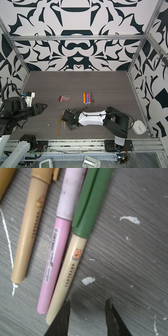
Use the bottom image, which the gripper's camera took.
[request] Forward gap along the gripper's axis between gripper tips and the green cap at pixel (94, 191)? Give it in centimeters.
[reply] 2.0
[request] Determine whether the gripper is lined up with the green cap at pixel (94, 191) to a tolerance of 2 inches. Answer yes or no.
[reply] No.
